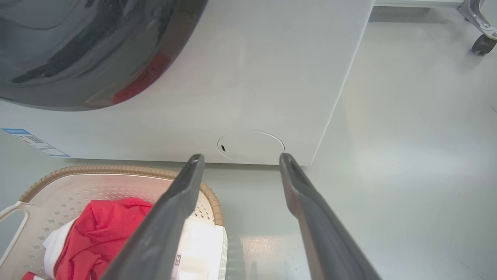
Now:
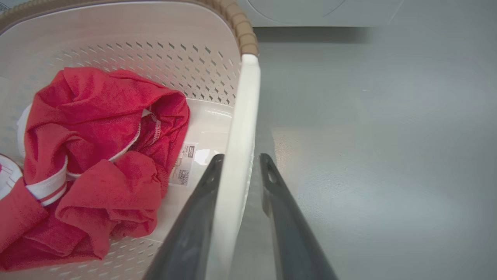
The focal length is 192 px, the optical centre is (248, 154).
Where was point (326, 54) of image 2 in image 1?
[273, 175]
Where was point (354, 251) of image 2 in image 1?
out of view
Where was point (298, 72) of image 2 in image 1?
[256, 188]
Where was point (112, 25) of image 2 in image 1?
[132, 177]
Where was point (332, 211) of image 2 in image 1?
out of view
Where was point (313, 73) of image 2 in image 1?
[266, 189]
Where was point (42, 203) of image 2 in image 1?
out of view
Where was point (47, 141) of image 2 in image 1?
[81, 265]
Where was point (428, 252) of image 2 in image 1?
out of view
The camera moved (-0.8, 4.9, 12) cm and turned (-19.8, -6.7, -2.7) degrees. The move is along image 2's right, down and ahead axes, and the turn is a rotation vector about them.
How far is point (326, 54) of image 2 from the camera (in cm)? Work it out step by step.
Same point in image 1: (273, 175)
Lens distortion: small
Corrected for the turn = (273, 175) rotated by (19.8, 6.7, 2.7) degrees = (298, 109)
Disparity in y = 109 - 54 = 55 px
Pixels from centre = 109 - 154 = -45 px
Depth = (focal length * move down - pixels from centre * move ahead) / disparity = (192 * 4.9 - (-45) * 12) / 55 = (940.8 - (-540)) / 55 = 1480.8 / 55 = 26.9 cm
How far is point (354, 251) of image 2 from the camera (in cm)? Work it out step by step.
Same point in image 1: out of view, so can't triangulate
Estimated depth ≈ 19.6 cm
